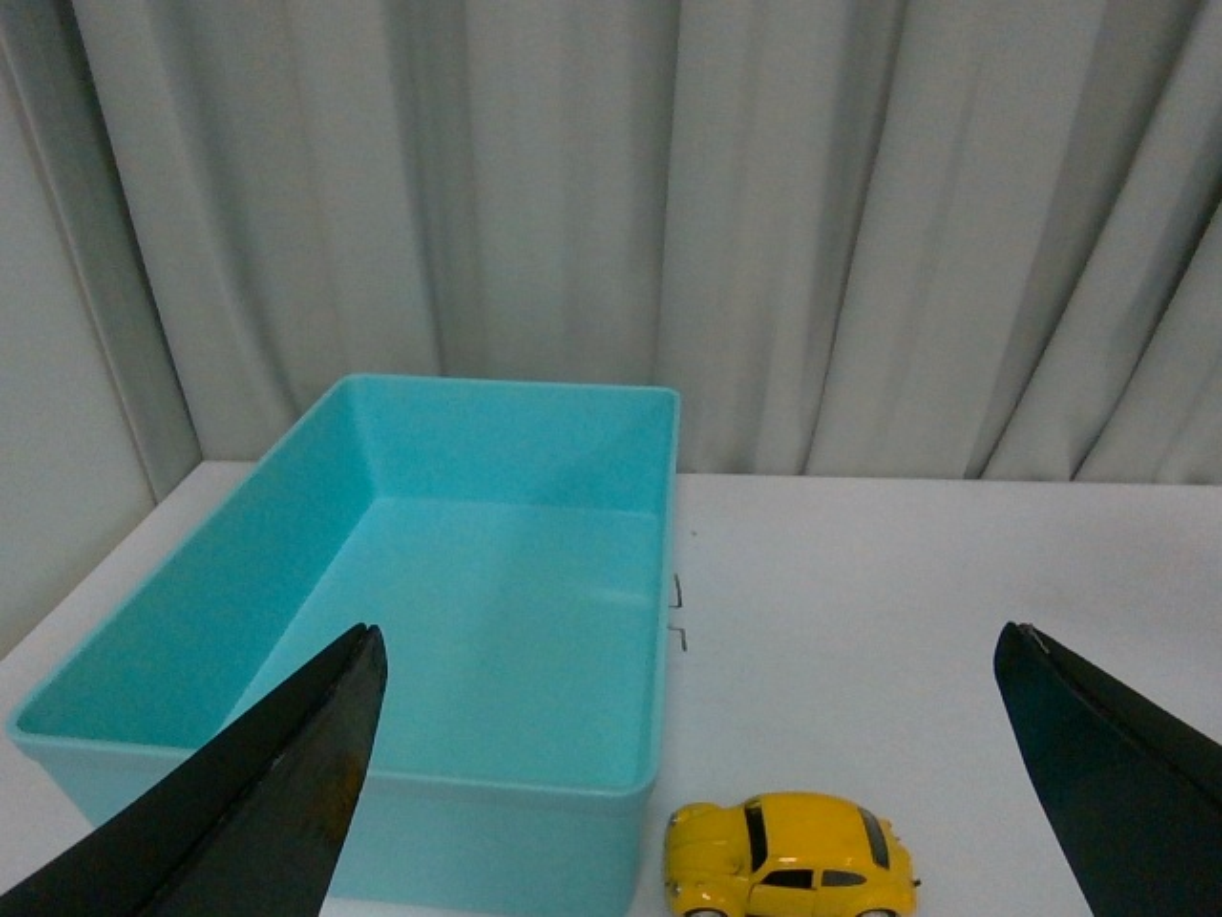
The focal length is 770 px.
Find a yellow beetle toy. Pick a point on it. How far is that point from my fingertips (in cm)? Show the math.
Where the fingertips would meet: pixel (677, 630), depth ≈ 10.2 cm
Yellow beetle toy: pixel (787, 856), depth ≈ 30.0 cm
Forward = object depth − fingertip depth = 30.0 − 10.2 = 19.8 cm
Right of the fingertips ≈ 6.1 cm
Down from the fingertips ≈ 13.2 cm
Straight-line distance = √(forward² + right² + down²) = √(19.8² + 6.1² + 13.2²) = 24.6 cm
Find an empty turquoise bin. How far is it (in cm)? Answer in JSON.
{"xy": [251, 633], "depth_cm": 42.0}
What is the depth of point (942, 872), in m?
0.33
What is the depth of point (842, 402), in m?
0.58
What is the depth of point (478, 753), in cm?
38.4
